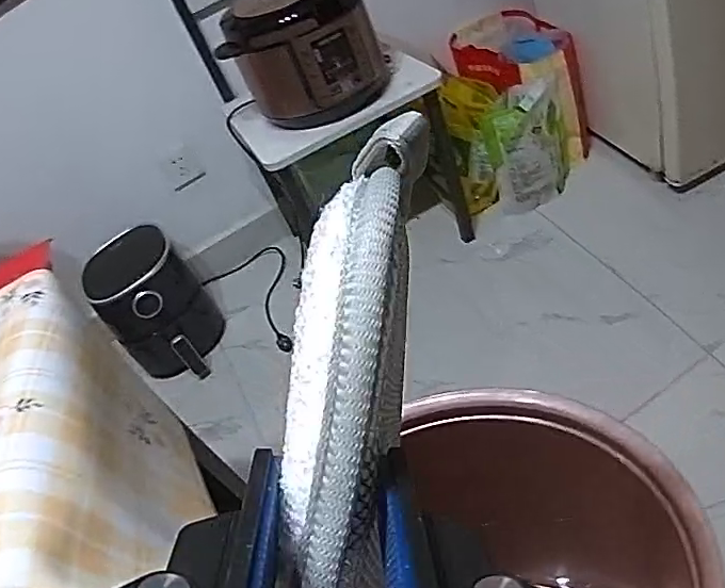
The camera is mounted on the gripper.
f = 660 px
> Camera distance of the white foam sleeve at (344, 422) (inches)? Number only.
4.3
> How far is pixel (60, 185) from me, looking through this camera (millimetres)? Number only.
1410
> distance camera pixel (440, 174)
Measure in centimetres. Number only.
147.6
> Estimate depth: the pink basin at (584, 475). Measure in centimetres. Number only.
35.0
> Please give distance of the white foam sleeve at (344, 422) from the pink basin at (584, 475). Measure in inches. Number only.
11.3
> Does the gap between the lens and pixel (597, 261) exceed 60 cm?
yes
